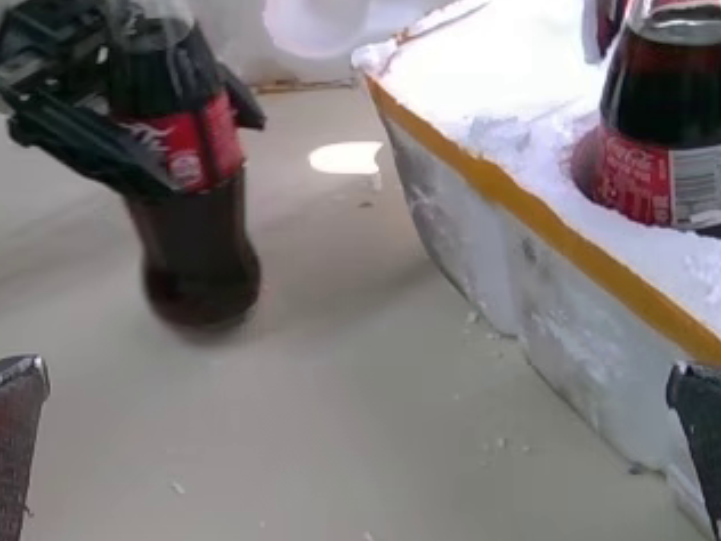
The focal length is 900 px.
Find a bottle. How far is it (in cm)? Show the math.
Pixel: (165, 83)
Edges: (127, 125), (232, 105)
Size in pixels = sqrt((232 - 127)^2 + (125 - 105)^2) = 107 px
Real size: about 4.3 cm
Depth = focal length * real size / size in pixels = 900 * 4.3 / 107 = 36.2 cm
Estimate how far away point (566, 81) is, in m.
0.342
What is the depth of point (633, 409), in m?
0.283
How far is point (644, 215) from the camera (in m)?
0.267
